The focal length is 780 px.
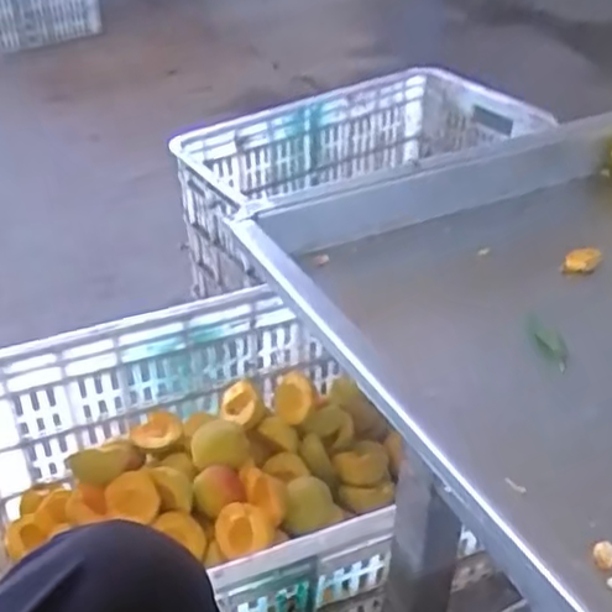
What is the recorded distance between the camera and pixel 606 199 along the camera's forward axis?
800mm

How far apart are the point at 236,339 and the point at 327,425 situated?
14.6 cm

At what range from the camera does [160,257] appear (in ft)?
4.652

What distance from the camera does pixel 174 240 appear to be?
143.9cm

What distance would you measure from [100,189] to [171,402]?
0.706 meters

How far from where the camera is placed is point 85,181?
148.8 centimetres

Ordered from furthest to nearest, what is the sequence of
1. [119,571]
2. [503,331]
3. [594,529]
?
[503,331] → [594,529] → [119,571]

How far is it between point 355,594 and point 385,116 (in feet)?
3.103

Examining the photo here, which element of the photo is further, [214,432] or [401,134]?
[401,134]

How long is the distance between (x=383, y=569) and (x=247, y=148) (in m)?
0.798

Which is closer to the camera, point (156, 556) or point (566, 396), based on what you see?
point (156, 556)

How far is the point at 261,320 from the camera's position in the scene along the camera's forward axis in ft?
2.889

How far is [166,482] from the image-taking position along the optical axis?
783 millimetres

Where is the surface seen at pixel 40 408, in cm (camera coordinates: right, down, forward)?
(-28.3, 10.9, 81.1)

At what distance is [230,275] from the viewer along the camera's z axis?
119.3 centimetres

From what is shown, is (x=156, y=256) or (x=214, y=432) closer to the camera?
(x=214, y=432)

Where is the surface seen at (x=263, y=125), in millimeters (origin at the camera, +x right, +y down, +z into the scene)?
(-68, -286, 1277)

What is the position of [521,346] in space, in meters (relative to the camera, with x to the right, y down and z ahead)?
(0.163, 0.032, 0.607)

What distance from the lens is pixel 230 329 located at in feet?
2.843

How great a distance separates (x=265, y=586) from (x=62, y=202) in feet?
3.347

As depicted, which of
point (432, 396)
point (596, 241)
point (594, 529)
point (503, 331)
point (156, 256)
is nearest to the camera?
point (594, 529)

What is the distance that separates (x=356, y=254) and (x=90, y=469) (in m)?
0.351

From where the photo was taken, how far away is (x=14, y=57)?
2.120m
